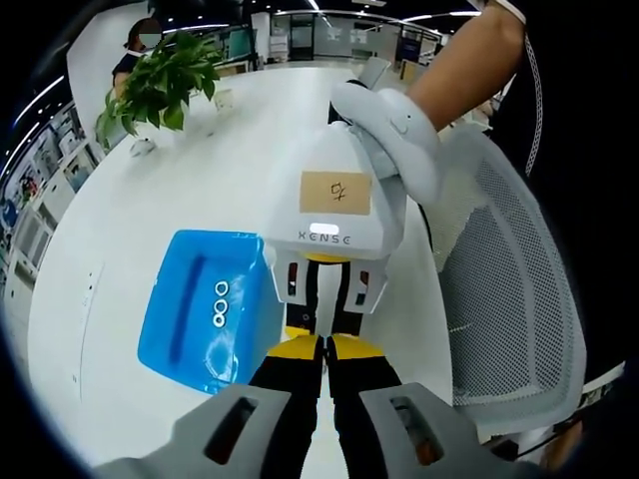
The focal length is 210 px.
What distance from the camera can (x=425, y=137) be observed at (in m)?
0.066

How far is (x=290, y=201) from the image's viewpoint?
0.077m

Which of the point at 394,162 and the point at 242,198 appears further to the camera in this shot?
the point at 242,198

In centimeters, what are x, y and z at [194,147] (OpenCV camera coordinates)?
(-34.0, -24.5, 43.6)

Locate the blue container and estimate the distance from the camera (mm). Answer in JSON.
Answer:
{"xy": [185, 299], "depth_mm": 215}

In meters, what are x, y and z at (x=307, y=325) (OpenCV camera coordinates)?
(-0.014, 0.069, 0.161)

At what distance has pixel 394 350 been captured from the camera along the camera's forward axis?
0.200 m

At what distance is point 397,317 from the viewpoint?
0.730 ft

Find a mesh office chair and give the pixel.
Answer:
(519,299)

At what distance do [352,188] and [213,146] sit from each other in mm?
505

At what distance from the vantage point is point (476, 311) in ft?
0.747

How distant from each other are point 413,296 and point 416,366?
87mm

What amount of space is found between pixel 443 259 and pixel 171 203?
0.503 m

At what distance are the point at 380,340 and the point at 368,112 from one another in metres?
0.215

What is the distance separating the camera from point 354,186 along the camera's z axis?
0.246ft

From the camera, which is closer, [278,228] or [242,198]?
[278,228]

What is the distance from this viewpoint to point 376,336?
0.210 meters

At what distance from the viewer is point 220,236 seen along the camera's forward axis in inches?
8.55

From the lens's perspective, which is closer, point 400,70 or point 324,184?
point 324,184
